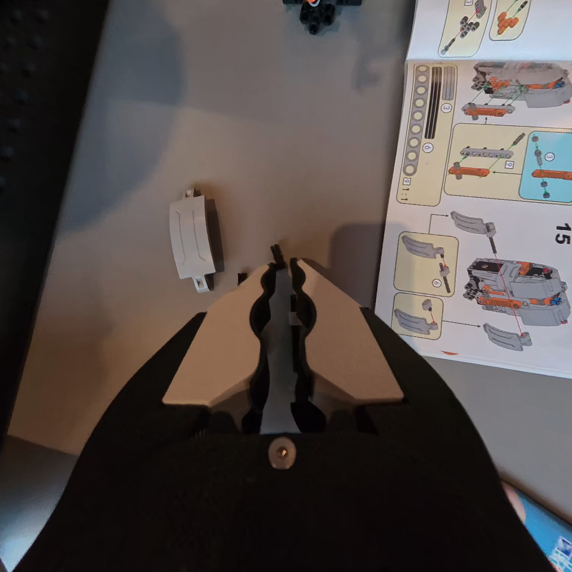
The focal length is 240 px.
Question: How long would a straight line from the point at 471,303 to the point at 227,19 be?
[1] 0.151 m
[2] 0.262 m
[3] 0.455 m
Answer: [2] 0.262 m

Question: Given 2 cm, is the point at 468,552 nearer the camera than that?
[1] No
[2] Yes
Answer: [1] No

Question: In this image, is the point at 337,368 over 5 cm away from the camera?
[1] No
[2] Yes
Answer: [2] Yes

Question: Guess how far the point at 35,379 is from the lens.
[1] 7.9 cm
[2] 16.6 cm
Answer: [2] 16.6 cm

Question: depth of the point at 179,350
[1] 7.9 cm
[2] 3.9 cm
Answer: [1] 7.9 cm

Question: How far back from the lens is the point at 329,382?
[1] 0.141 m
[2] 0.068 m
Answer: [2] 0.068 m

